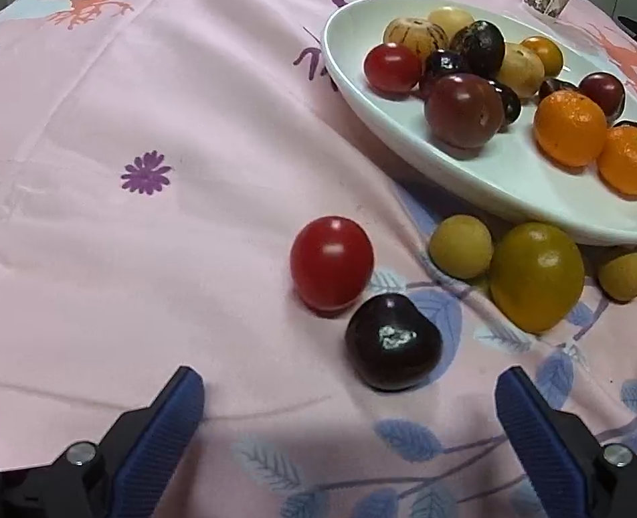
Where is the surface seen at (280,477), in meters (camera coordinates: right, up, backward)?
(-0.013, -0.066, -0.112)

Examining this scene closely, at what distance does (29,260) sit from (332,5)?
32.0cm

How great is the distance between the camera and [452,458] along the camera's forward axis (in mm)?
118

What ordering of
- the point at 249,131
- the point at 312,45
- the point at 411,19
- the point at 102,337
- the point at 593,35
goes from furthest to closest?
1. the point at 593,35
2. the point at 312,45
3. the point at 411,19
4. the point at 249,131
5. the point at 102,337

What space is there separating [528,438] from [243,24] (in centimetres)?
31.4

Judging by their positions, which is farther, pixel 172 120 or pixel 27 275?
pixel 172 120

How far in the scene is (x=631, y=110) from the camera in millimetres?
240

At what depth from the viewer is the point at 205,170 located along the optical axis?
0.606ft

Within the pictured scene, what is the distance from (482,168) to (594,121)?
0.259ft

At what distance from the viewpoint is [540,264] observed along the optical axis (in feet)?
0.43

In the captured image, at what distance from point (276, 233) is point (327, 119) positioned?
76 millimetres

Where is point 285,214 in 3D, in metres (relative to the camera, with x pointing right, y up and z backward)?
(-0.014, 0.019, -0.173)

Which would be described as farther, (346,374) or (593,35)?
(593,35)

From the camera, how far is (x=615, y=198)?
0.656 ft

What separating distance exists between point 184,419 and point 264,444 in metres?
0.03

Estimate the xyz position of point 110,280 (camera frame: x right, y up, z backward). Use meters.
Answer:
(-0.081, -0.008, -0.146)

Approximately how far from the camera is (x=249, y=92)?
0.22 m

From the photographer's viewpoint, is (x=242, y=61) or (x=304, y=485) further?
(x=242, y=61)

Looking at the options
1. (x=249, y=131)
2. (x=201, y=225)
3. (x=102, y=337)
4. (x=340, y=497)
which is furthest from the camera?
(x=249, y=131)

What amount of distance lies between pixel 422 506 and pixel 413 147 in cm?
13.1

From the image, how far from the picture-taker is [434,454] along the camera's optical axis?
0.12 meters

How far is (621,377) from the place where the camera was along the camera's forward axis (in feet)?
0.46

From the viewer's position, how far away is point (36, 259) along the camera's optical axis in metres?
0.15
